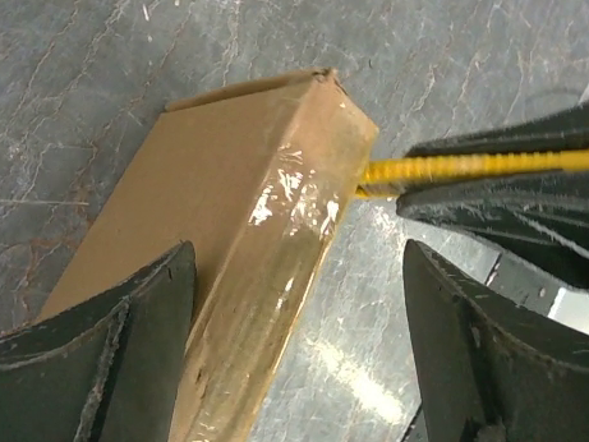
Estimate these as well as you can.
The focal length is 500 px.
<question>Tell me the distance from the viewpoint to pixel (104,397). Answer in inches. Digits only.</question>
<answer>3.3</answer>
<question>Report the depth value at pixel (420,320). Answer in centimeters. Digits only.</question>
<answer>12.7</answer>
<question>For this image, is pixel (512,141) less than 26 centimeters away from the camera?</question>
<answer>Yep.</answer>
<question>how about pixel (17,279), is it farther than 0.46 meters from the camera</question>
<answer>Nope.</answer>
